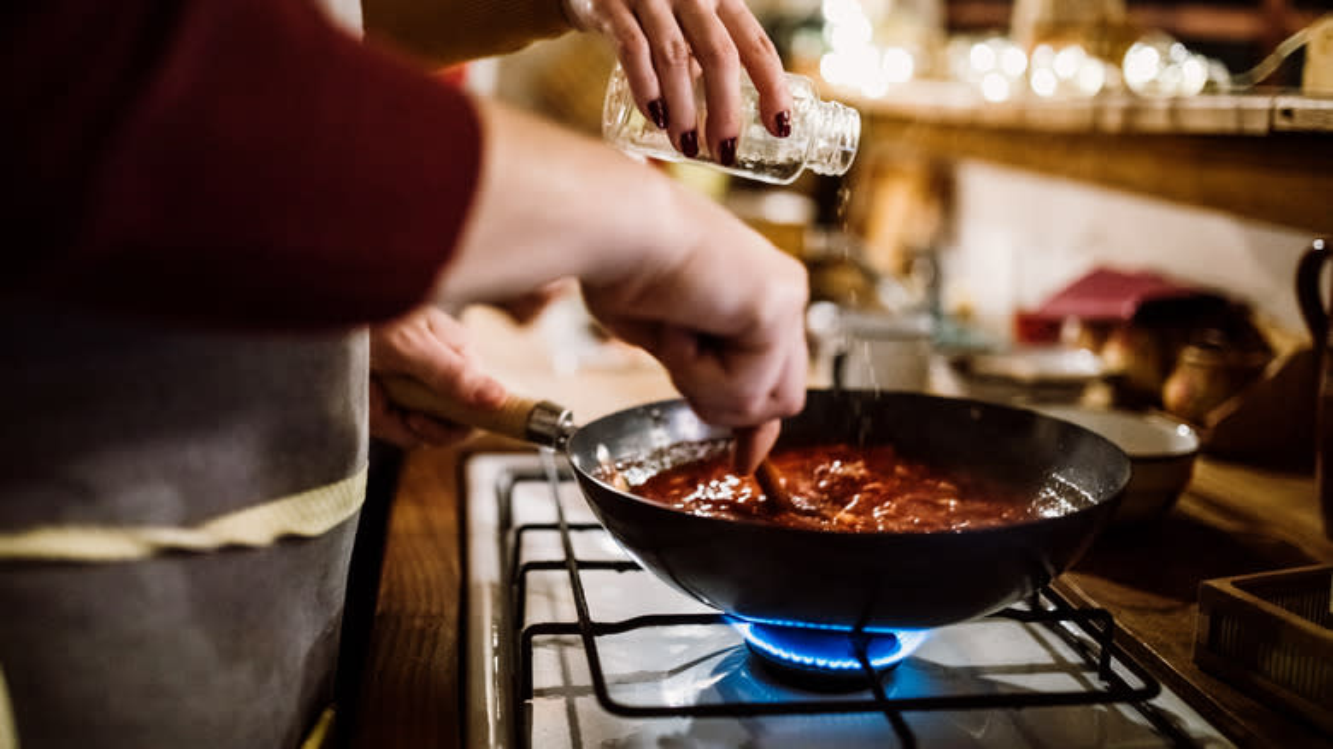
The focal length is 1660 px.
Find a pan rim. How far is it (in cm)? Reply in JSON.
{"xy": [822, 532], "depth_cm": 79.2}
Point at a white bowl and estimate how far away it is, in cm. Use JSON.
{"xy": [1145, 452], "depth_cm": 111.0}
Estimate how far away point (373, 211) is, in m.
0.64
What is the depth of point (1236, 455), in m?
1.28
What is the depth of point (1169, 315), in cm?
145.1
